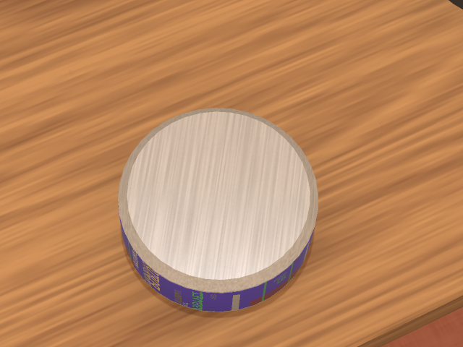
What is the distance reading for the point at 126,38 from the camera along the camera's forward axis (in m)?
0.545

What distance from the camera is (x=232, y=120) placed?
0.490 m

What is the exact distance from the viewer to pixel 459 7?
0.558m

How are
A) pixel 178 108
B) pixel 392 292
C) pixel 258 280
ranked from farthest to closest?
1. pixel 178 108
2. pixel 392 292
3. pixel 258 280

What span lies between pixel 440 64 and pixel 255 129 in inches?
4.39

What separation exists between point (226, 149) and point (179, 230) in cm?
4.2

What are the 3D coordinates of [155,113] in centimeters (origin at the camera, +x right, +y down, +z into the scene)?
(-3.6, -2.8, 52.9)

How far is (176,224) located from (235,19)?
0.425 ft

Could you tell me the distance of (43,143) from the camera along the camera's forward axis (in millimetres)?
521

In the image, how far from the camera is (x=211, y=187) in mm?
476

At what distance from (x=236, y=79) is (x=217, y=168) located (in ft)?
0.238

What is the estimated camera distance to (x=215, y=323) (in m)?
0.488

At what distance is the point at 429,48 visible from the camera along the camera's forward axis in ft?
1.799

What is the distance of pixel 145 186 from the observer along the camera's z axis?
475mm

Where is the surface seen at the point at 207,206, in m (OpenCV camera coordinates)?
(-0.010, 0.014, 0.473)

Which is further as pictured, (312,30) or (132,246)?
(312,30)

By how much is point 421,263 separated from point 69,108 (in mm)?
177

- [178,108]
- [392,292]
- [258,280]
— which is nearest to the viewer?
[258,280]

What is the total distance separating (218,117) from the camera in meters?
0.490

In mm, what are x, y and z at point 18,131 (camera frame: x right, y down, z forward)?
(-99, -20, 523)

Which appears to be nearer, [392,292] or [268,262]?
[268,262]

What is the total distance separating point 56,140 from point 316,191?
12.6cm
